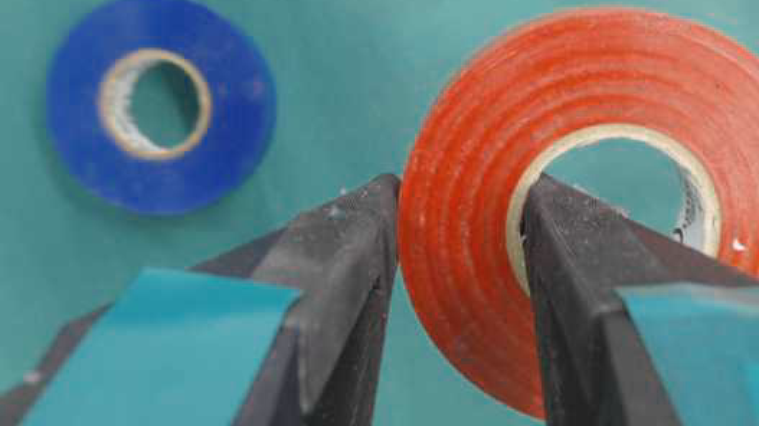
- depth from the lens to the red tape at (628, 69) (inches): 5.7
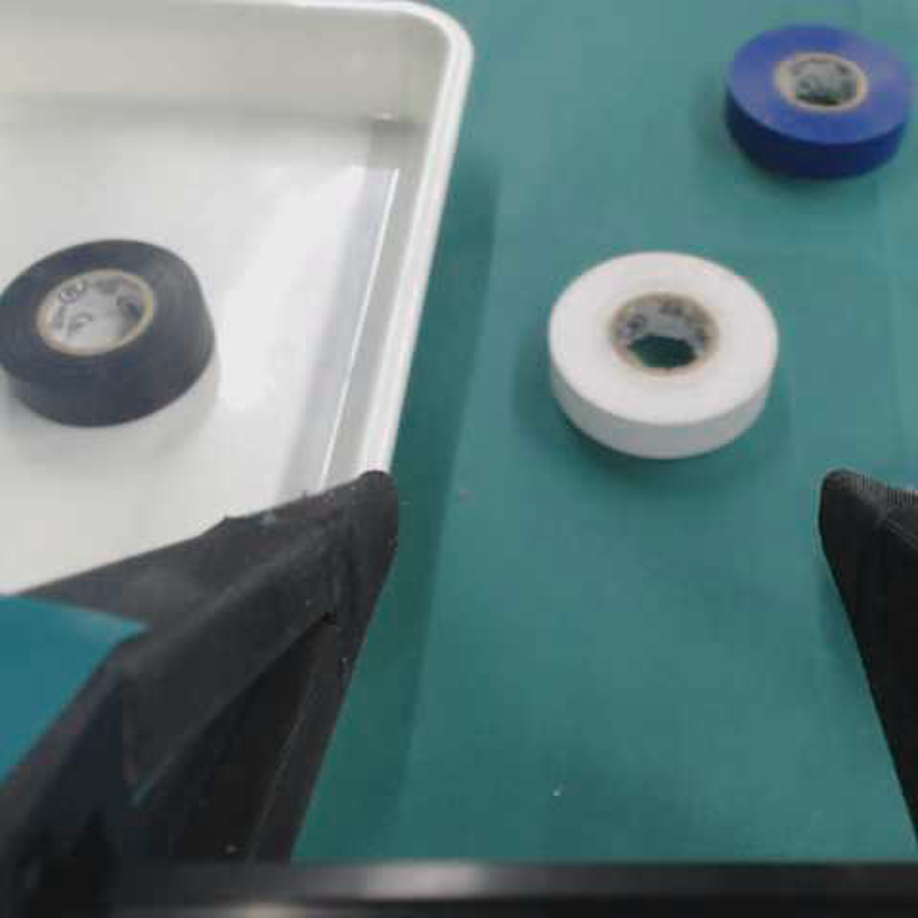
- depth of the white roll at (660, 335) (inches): 16.6
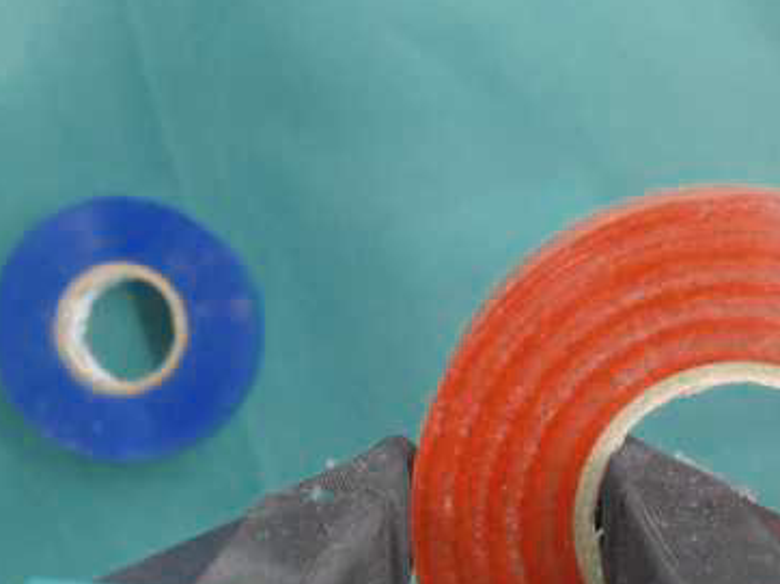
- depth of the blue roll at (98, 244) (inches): 15.8
